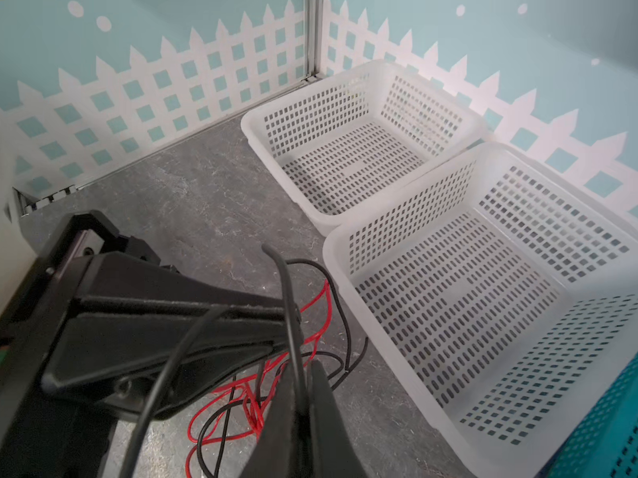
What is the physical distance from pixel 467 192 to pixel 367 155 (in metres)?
0.194

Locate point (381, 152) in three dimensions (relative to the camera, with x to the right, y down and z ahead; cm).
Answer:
(12.6, -16.8, 55.9)

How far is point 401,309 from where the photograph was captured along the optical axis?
15.64 inches

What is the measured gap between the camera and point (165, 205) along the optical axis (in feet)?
1.552

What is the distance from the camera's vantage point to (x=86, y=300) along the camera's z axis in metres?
0.092

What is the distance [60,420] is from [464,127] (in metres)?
0.574

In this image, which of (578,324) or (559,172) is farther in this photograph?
(559,172)

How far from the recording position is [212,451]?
12.09 inches

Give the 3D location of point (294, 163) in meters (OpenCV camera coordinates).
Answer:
(-0.052, -0.142, 0.532)

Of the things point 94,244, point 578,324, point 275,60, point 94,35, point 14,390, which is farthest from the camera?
point 275,60

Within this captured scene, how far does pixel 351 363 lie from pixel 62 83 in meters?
0.636

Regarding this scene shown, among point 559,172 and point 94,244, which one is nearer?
point 94,244

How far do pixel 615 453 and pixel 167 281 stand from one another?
0.369m

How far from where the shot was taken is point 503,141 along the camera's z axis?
1.633 ft

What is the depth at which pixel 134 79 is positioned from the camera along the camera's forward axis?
496 millimetres

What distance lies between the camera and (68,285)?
95 millimetres

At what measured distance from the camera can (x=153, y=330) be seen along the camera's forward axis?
9.2 cm
